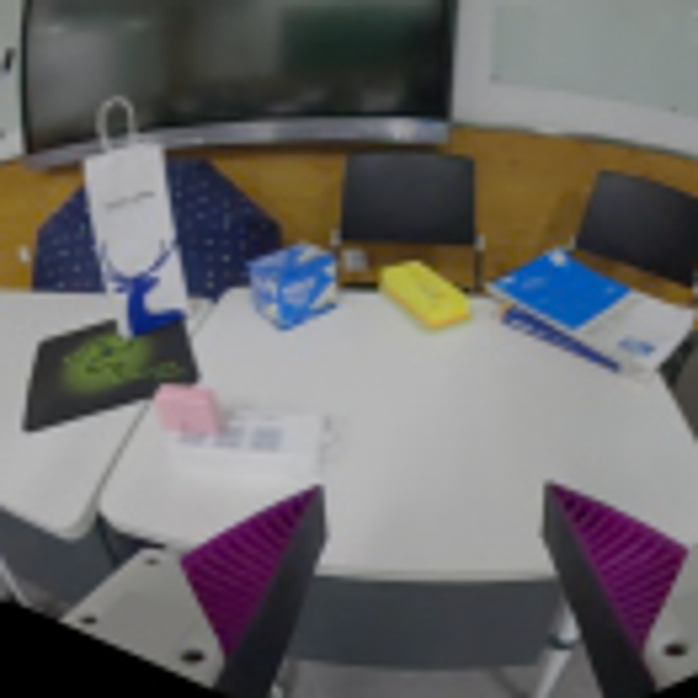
(1) Is the spot at (77, 455) nearer the camera than the blue box at (290, 290) is? Write 1 for yes and 0 for no.
Solution: 1
(2) Please verify whether the lens is less than 20 centimeters from the spot at (141, 460). Write 1 for yes and 0 for no.
Solution: 0
(3) How far is the whiteboard at (642, 18) from where the picture was taken? [cm] Round it.
Solution: about 108 centimeters
(4) From the camera, how far is the spot at (66, 157)? [cm] Round it.
Solution: about 158 centimeters
(5) Please determine how far apart the blue box at (290, 290) and the spot at (66, 157) are. [cm] Round it.
Solution: about 163 centimeters
(6) The spot at (247, 508) further away than the spot at (364, 167)? Write 1 for yes and 0 for no.
Solution: 0
